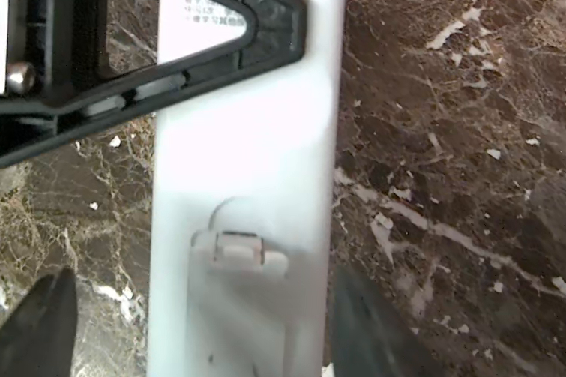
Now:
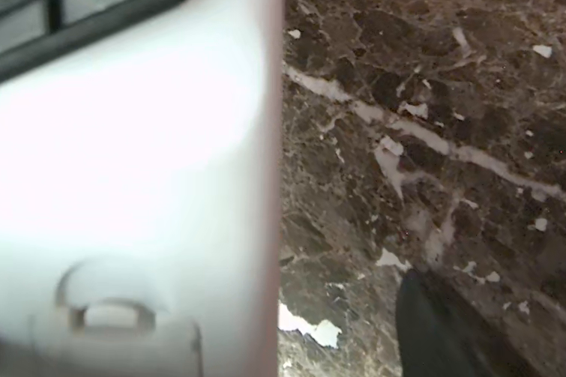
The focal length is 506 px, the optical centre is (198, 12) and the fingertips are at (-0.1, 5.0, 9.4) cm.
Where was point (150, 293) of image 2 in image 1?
[262, 225]
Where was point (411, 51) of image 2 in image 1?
[398, 148]
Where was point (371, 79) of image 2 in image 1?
[368, 168]
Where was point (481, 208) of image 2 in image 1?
[453, 273]
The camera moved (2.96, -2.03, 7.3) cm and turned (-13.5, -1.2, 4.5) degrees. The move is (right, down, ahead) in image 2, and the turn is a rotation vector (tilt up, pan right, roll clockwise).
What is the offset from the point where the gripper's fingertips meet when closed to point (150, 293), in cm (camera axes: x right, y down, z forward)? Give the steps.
Same point in image 1: (262, 225)
Lens distortion: small
Corrected for the turn = (262, 225) rotated by (13.5, 1.2, -4.5) degrees = (279, 90)
Disparity in y = 90 - 293 = -203 px
Pixels from centre = 90 - 12 = 78 px
Depth = (focal length × move down - pixels from centre × move ahead) / disparity = (506 × (-2.03) - 78 × 7.3) / (-203) = (-1027.18 - 569.4) / (-203) = -1596.58 / (-203) = 7.9 cm
Right of the camera ≈ -0.7 cm
Down from the camera ≈ 4.1 cm
Offset = (right, down, depth) - fingertips = (-0.7, 4.1, 7.9) - (-0.1, 5.0, 9.4) = (-0.6, -0.9, -1.5) cm
If I closed now, would that point be between the fingertips? maybe
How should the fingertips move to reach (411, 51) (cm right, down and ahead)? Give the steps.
Same point in image 1: (398, 148)
Lens distortion: small, but non-square pixels can throw off triangulation
Depth ≈ 20.8 cm
Right of the camera = (x - centre x) × depth / focal length = (411 - 198) × 20.8 / 506 = 8.8 cm
Down from the camera = (y - centre y) × depth / focal length = (51 - 12) × 20.8 / 506 = 1.6 cm
Offset = (right, down, depth) - fingertips = (8.8, 1.6, 20.8) - (-0.1, 5.0, 9.4) = (8.9, -3.4, 11.4) cm
If I closed now, would that point be between the fingertips? no
